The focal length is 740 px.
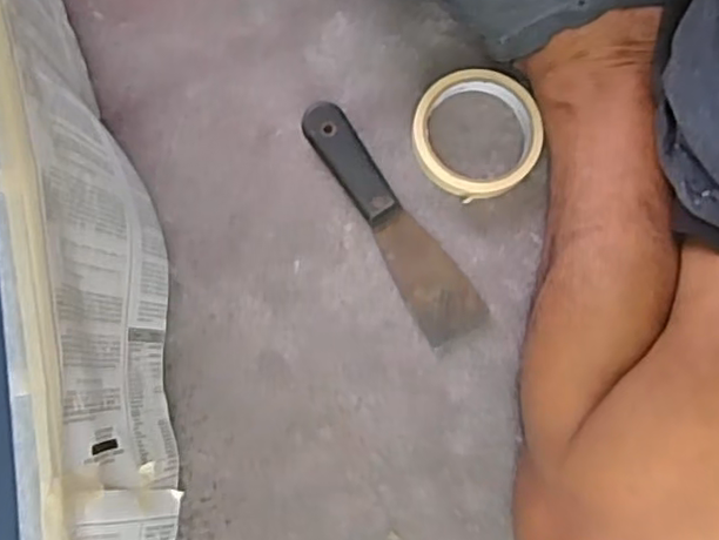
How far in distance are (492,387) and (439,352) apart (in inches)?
1.78

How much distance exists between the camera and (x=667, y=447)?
0.373 m

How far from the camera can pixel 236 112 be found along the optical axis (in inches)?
22.22

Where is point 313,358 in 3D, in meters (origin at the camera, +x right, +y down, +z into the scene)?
(-0.033, 0.064, 0.530)

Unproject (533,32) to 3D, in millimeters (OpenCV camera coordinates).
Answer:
(119, -163, 503)

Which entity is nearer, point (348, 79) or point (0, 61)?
point (0, 61)

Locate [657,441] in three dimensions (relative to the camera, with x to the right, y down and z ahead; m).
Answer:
(0.152, 0.088, 0.375)

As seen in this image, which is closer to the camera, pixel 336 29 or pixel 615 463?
pixel 615 463

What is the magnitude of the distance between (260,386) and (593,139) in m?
0.288

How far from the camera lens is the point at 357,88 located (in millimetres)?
566

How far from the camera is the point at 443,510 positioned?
0.509 meters

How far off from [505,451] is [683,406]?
162 mm

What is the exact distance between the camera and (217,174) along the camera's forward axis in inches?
21.77

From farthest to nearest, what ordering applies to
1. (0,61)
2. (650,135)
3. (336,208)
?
(336,208)
(650,135)
(0,61)

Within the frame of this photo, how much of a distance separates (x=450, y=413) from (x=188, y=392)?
187 mm

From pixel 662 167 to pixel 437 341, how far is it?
0.623 feet

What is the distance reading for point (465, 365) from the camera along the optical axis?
529 mm

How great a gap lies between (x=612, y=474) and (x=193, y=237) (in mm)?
326

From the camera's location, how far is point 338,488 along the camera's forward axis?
1.680 ft

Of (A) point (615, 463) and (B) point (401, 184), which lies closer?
(A) point (615, 463)

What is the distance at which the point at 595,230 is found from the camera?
45.4cm

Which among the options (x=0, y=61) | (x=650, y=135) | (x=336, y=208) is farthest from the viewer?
(x=336, y=208)

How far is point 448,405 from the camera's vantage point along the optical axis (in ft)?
1.717
